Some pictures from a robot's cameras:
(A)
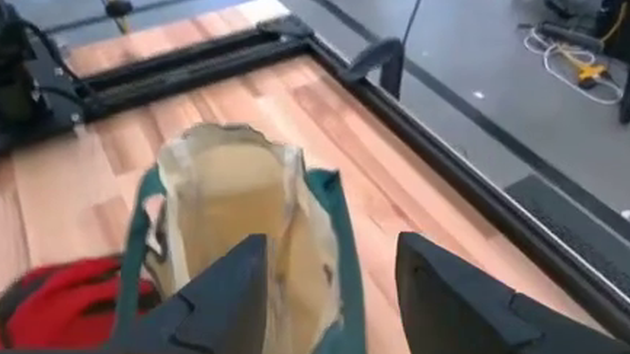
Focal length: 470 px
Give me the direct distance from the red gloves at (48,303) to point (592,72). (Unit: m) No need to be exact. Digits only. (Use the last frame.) 2.3
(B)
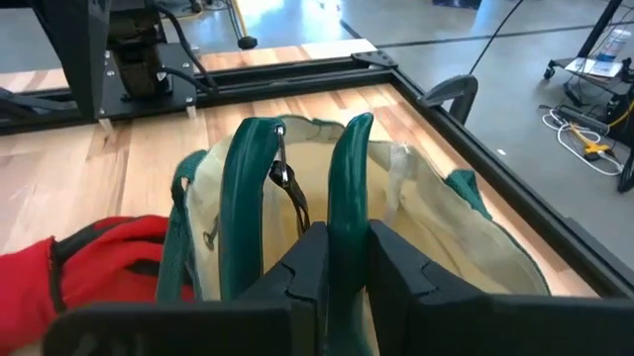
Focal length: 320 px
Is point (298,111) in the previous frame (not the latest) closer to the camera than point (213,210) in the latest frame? No
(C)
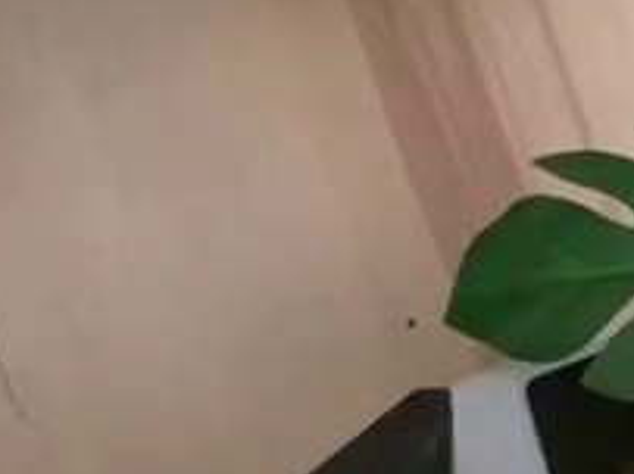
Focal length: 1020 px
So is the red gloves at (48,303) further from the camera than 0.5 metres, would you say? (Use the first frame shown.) No
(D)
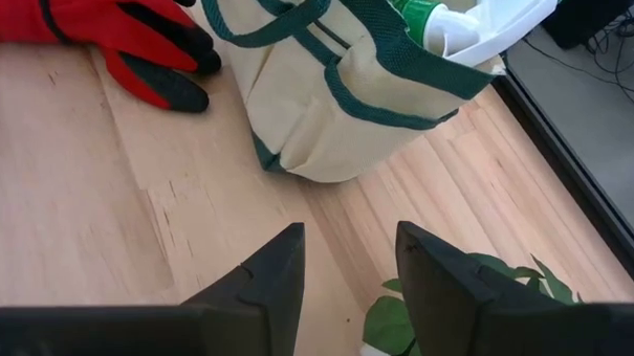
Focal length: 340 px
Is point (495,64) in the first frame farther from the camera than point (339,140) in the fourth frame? Yes
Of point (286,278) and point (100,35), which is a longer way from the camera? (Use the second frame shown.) point (100,35)
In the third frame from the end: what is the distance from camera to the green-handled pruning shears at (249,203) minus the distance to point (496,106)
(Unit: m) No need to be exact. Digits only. -2.0
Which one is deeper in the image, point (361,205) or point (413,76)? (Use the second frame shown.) point (413,76)
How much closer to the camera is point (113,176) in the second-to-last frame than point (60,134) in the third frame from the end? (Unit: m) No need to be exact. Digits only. 0.2
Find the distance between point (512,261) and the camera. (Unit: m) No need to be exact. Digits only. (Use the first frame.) 0.4
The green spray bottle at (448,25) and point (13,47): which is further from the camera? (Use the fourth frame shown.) point (13,47)
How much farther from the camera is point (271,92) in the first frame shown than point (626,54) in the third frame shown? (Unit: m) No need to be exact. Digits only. 0.3
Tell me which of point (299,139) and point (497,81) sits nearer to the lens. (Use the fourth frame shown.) point (299,139)
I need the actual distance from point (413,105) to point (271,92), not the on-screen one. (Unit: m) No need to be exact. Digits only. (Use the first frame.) 1.5
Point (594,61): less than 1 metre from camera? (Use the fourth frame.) No
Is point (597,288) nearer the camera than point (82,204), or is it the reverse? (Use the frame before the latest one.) point (597,288)
